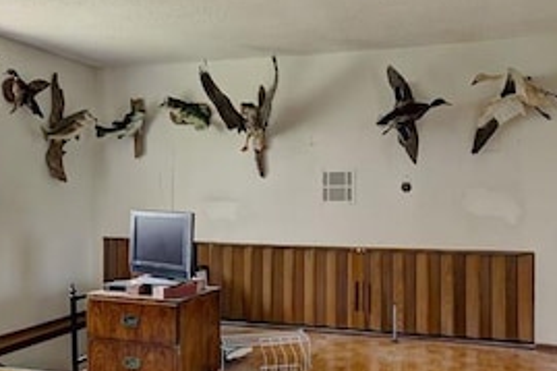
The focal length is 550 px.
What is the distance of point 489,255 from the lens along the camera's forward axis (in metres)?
4.45

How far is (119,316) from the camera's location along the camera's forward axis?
344cm

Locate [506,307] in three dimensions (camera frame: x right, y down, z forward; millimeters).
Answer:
(1881, 1009, 4376)

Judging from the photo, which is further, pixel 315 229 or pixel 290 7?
pixel 315 229

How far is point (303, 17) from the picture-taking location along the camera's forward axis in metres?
4.07

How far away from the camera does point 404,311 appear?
467 cm

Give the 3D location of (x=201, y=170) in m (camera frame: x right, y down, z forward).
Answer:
(-0.73, -0.13, 5.48)

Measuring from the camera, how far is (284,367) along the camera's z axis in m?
3.92

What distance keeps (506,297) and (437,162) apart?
125 centimetres

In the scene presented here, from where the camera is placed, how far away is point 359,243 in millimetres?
4882

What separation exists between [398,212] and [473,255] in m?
0.73

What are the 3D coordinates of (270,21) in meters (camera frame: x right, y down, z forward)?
(-0.05, -1.20, 4.18)

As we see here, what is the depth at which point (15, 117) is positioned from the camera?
16.2 ft

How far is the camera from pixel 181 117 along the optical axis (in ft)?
17.4

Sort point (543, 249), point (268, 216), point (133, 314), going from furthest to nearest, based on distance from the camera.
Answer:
point (268, 216), point (543, 249), point (133, 314)

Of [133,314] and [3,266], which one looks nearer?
[133,314]

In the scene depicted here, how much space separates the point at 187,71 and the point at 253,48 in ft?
2.92

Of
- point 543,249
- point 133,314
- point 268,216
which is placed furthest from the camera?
point 268,216

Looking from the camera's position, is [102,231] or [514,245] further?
[102,231]

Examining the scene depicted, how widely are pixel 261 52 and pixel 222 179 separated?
1.24 metres

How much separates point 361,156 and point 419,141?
52 centimetres

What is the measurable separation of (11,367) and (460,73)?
4.34 metres

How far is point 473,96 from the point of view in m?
4.58
